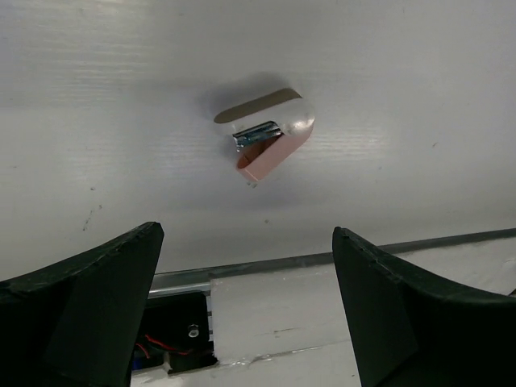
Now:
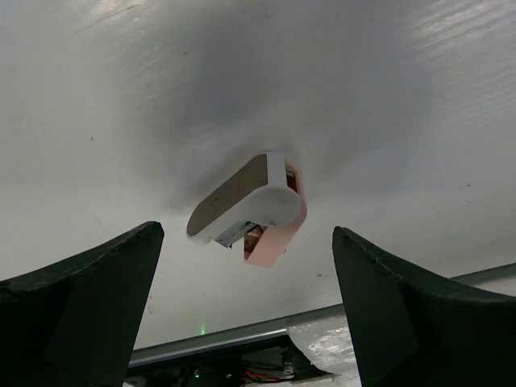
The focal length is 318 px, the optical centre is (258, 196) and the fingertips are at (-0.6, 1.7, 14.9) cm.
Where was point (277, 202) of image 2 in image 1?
[302, 115]
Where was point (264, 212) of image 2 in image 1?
[289, 120]
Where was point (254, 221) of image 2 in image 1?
[279, 125]
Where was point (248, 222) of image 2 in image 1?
[275, 124]
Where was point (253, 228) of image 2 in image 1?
[274, 131]
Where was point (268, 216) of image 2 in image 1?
[290, 124]
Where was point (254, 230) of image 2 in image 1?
[273, 133]
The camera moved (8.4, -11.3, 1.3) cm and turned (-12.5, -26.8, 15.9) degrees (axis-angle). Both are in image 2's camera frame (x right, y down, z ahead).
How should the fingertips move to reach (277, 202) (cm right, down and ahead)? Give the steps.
Match in image 1: (302, 115)
Lens distortion: small
Corrected for the turn = (302, 115) rotated by (12.5, 26.8, -15.9) degrees = (445, -26)
Disparity in y = -26 - 202 = -228 px
Pixels from centre = -26 - 196 = -222 px
Depth = (focal length · move down - pixels from centre · move ahead) / disparity = (318 · (-11.3) - (-222) · 1.3) / (-228) = (-3593.4 - (-288.6)) / (-228) = -3304.8 / (-228) = 14.5 cm
Right of the camera = (x - centre x) · depth / focal length = (277 - 258) · 14.5 / 318 = 0.9 cm
Down from the camera = (y - centre y) · depth / focal length = (202 - 196) · 14.5 / 318 = 0.3 cm
From the fingertips = (right, down, depth) - fingertips = (0.9, 0.3, 14.5) - (-0.6, 1.7, 14.9) = (1.5, -1.4, -0.4) cm
Is that point where the fingertips would close? maybe
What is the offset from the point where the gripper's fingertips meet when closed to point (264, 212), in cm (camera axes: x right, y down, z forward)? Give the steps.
Match in image 1: (289, 120)
Lens distortion: small
Corrected for the turn = (289, 120) rotated by (12.5, 26.8, -15.9) degrees = (427, -11)
Disparity in y = -11 - 212 = -223 px
Pixels from centre = -11 - 196 = -207 px
Depth = (focal length · move down - pixels from centre · move ahead) / disparity = (318 · (-11.3) - (-207) · 1.3) / (-223) = (-3593.4 - (-269.1)) / (-223) = -3324.3 / (-223) = 14.9 cm
Right of the camera = (x - centre x) · depth / focal length = (264 - 258) · 14.9 / 318 = 0.3 cm
Down from the camera = (y - centre y) · depth / focal length = (212 - 196) · 14.9 / 318 = 0.7 cm
From the fingertips = (right, down, depth) - fingertips = (0.3, 0.7, 14.9) - (-0.6, 1.7, 14.9) = (0.9, -1.0, 0.0) cm
Is that point where the fingertips would close? maybe
